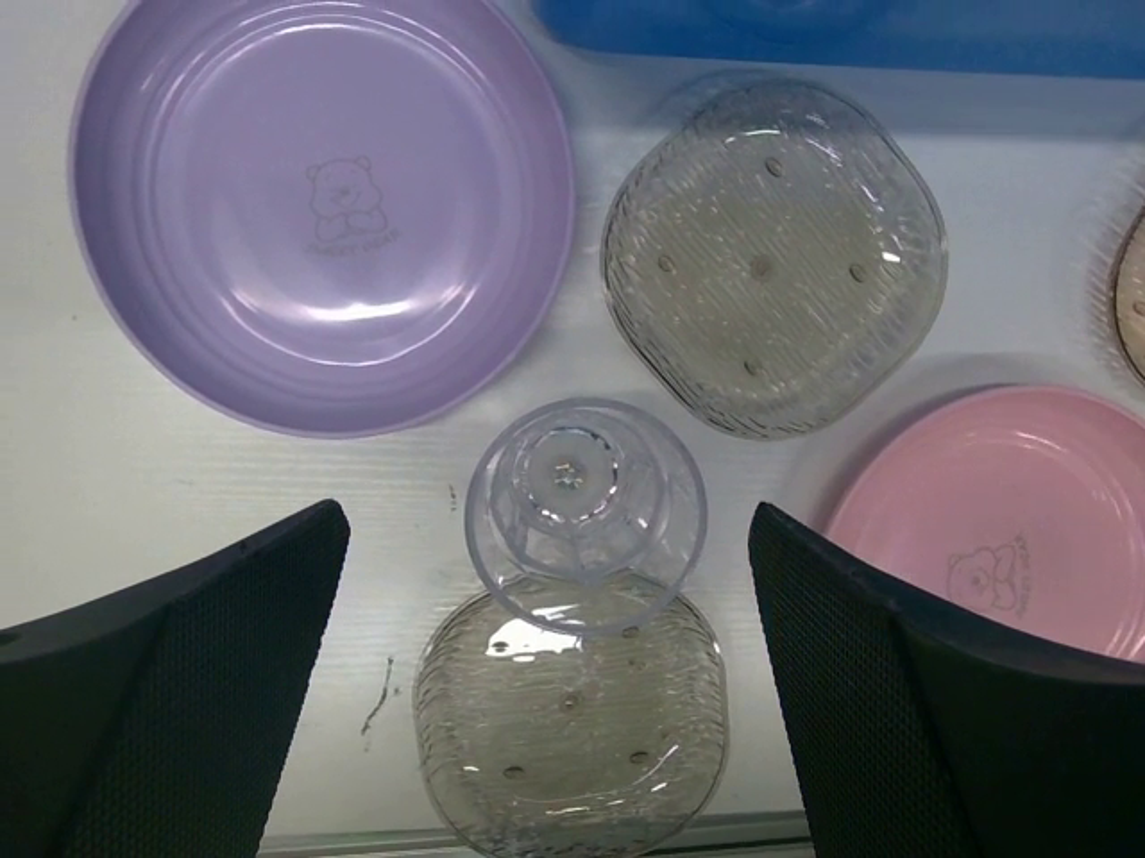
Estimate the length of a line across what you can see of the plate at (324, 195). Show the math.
True size ≈ 20.0 cm
Edge pixels: (77, 218), (571, 218)
Apparent size = 571 - 77 = 494 px
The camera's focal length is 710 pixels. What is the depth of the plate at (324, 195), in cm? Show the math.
Depth = focal length × true size / apparent size = 710 × 20.0 / 494 = 28.7 cm
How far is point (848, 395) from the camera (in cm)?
32.8
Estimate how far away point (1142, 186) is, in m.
0.326
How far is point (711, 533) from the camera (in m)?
0.334
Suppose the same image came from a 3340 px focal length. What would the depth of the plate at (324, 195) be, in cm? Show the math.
Depth = focal length × true size / apparent size = 3340 × 20.0 / 494 = 135.2 cm
